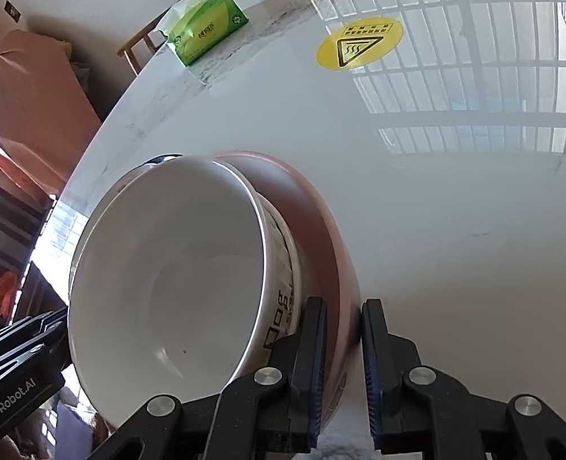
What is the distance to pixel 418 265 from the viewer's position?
18.4cm

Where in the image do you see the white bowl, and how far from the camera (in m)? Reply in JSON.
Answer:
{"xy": [167, 282], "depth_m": 0.173}

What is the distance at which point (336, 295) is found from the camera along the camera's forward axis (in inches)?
4.53

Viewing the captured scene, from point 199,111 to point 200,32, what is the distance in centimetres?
18.8

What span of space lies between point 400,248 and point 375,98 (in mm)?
138

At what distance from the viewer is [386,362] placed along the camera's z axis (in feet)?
0.269

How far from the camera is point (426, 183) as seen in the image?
204 mm

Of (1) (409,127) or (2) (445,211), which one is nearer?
(2) (445,211)

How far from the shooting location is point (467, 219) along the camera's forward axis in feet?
0.589

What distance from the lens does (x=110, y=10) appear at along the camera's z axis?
57.50 inches

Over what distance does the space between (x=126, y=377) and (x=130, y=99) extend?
2.114 feet

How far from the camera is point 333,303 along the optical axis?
0.378 feet

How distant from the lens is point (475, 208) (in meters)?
0.179

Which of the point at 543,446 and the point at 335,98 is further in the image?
the point at 335,98

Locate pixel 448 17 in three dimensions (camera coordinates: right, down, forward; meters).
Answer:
(0.156, -0.212, 0.270)

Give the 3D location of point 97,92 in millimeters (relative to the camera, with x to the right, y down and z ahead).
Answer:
(-1461, -1011, 2256)

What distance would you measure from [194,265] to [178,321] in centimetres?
3.0

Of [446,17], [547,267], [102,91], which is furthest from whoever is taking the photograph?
[102,91]
